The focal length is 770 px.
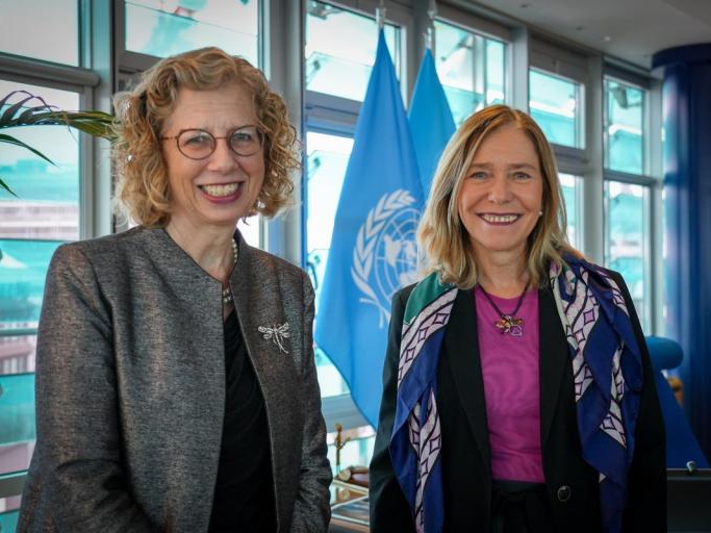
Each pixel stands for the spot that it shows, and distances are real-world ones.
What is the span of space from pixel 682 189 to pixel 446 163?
4.78 meters

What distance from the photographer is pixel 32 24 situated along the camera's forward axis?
2908mm

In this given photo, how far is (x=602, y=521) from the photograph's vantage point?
1639mm

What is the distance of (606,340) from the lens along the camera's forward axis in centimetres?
168

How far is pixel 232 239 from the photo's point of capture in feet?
5.07

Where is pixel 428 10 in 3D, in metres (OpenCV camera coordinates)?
(0.39, -1.38, 4.15)

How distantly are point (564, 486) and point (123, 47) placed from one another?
97.3 inches

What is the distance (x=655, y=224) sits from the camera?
22.8ft

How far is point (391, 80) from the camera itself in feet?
11.9

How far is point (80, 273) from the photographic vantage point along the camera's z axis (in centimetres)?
126

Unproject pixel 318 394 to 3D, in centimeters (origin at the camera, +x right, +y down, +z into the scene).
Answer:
(-8, 26, 156)

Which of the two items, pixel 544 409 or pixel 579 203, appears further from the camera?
pixel 579 203

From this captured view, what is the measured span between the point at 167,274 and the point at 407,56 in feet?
11.1

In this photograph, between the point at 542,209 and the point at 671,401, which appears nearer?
the point at 542,209

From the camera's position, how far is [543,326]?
1.70 meters

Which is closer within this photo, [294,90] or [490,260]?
[490,260]

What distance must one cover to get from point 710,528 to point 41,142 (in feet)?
8.54

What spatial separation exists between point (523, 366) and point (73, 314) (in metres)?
0.93

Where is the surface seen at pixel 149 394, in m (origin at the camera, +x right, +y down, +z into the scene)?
(-0.34, 0.21, 1.28)

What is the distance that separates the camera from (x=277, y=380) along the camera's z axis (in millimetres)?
1418

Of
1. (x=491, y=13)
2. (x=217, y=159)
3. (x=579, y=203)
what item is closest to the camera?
(x=217, y=159)

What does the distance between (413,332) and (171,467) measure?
674 millimetres

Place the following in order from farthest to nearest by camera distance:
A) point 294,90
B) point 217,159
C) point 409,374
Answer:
1. point 294,90
2. point 409,374
3. point 217,159
